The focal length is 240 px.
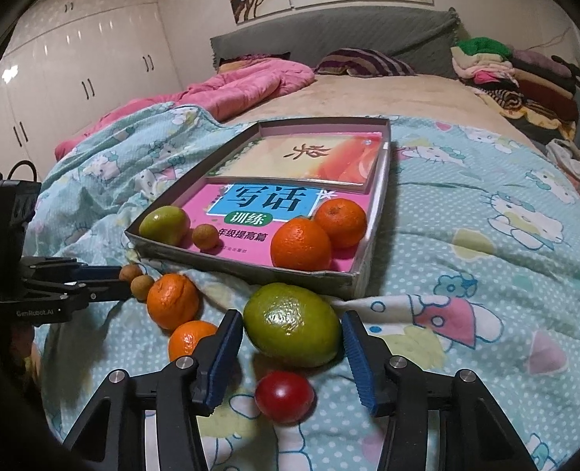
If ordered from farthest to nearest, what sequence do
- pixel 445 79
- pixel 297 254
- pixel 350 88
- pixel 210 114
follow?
pixel 445 79
pixel 350 88
pixel 210 114
pixel 297 254

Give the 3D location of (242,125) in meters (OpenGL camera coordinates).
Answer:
(-0.107, 0.252, -0.504)

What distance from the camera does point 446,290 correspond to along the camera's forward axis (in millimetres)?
120

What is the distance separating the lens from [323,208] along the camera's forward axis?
0.168m

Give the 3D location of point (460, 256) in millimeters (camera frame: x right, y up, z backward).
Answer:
(118, -12, -136)

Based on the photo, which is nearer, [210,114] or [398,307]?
[398,307]

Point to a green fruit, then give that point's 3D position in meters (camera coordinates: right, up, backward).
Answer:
(293,325), at (0.001, -0.040, -0.104)

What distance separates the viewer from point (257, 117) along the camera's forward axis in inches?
22.47

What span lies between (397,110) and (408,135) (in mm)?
196

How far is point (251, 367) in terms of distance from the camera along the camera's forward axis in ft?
0.401

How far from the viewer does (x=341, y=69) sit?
1.220 m

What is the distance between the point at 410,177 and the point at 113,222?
0.355 m

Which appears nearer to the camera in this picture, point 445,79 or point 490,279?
point 490,279

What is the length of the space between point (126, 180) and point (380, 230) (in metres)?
0.451

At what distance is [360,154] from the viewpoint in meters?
0.267

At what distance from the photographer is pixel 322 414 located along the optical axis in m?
0.093

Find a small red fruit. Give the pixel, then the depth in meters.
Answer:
[285, 396], 0.094 meters

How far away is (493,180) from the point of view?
0.661ft

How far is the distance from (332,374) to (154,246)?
16.5cm

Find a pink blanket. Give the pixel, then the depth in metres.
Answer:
(256,83), 0.772 metres
